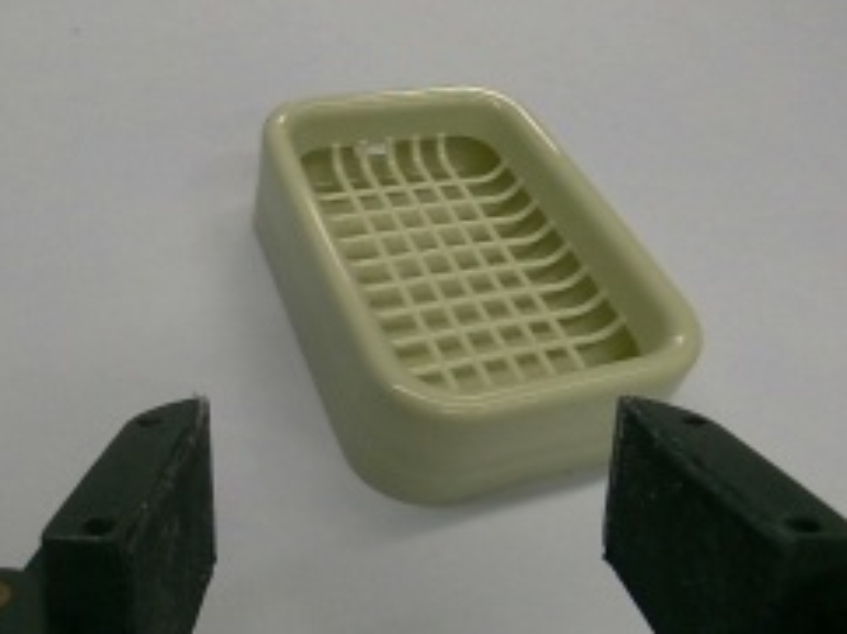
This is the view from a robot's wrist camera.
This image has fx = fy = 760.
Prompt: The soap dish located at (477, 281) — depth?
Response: Depth: 206 millimeters.

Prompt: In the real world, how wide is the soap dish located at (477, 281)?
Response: Roughly 90 millimeters.

